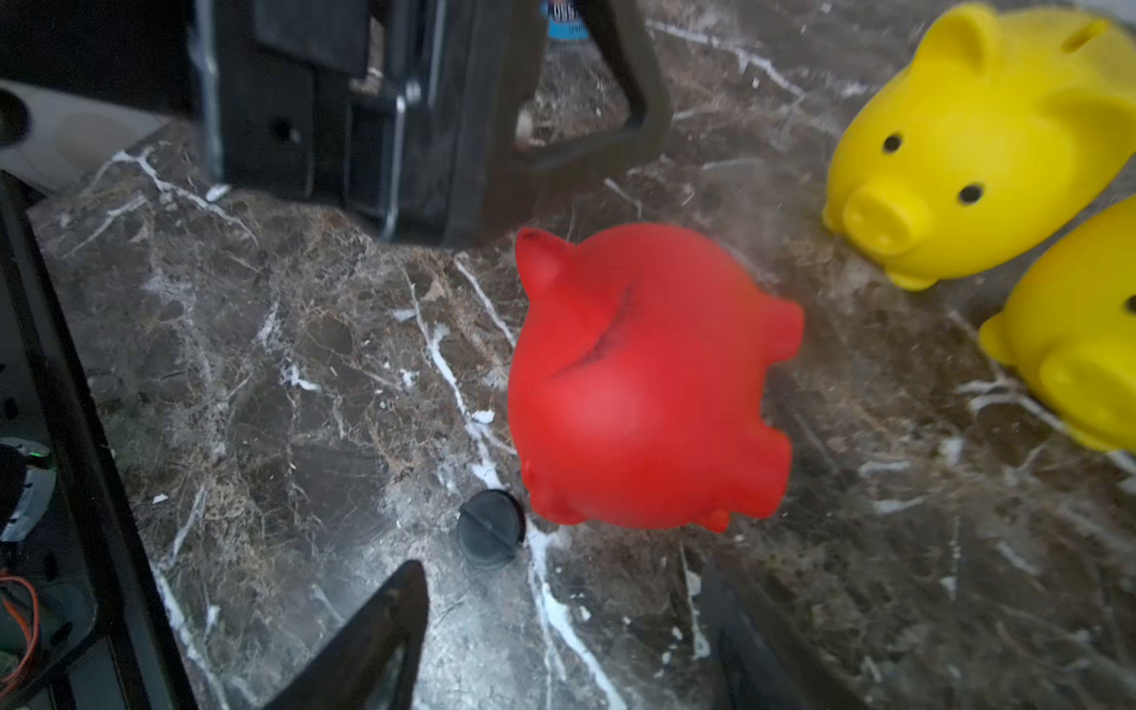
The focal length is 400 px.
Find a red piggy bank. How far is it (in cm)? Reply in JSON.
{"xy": [652, 333], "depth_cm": 12.3}
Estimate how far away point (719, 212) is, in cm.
26.3
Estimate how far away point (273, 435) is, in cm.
23.5
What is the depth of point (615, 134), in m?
0.101
